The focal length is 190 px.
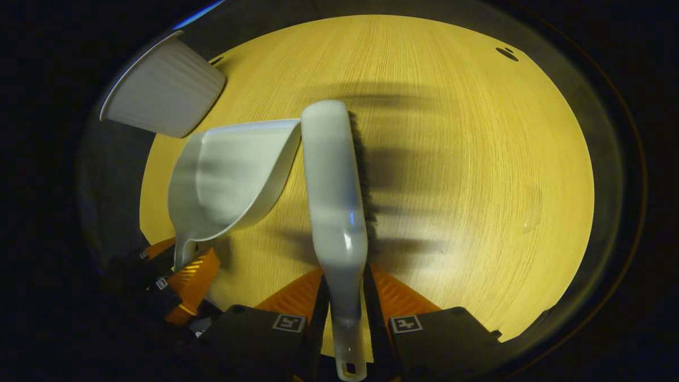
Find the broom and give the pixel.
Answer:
(334, 179)

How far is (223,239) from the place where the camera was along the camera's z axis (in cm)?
18.2

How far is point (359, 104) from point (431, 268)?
7.02 inches

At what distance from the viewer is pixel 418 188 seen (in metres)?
0.136

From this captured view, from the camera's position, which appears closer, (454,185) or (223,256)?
(454,185)

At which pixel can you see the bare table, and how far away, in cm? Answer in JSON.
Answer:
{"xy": [465, 173], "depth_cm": 12.6}

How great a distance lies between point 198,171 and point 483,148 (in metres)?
0.327

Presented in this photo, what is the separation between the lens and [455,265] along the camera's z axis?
4.79 inches

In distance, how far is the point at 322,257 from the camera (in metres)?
0.108

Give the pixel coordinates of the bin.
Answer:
(157,93)

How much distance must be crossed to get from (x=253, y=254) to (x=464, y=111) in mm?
270

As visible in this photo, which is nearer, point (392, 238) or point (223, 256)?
point (392, 238)

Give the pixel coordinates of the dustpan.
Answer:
(230, 167)

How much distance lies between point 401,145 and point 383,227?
0.078m

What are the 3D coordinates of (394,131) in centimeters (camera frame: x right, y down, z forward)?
(4.6, -5.8, 14.3)

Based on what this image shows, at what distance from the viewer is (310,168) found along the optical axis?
11.4cm

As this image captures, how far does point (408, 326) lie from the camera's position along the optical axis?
0.056m

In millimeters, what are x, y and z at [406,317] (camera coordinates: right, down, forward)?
(32, 69, 63)

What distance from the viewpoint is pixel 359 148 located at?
0.148 meters

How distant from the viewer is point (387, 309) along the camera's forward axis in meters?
0.076
